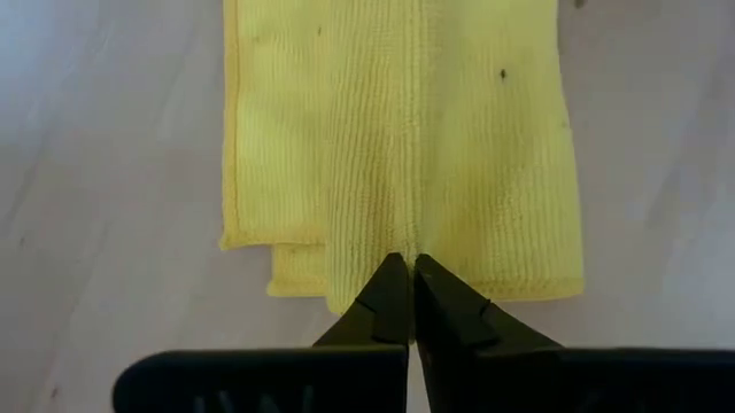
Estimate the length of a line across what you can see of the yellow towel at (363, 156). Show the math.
Physical size ~ 11.8 cm
Opposite edges: (224, 156), (573, 156)
Size in the image = 573 - 224 = 349 px
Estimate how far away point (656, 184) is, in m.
0.124
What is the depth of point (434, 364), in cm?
7.7
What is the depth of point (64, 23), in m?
0.160
